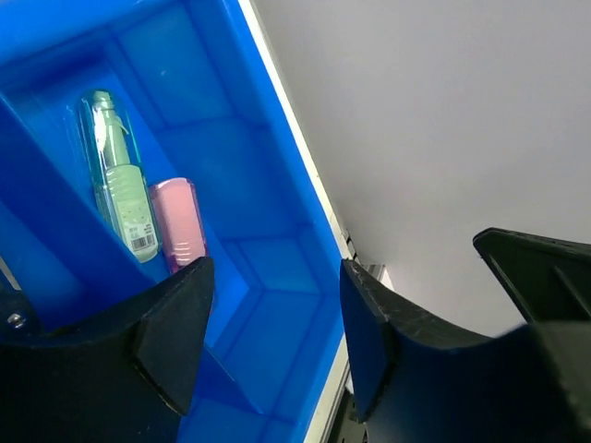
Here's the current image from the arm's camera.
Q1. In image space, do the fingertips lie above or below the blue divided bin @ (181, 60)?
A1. below

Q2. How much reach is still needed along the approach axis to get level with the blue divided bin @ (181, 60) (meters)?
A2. 0.079

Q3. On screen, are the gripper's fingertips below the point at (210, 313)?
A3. no

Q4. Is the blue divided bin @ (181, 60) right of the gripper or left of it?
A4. left

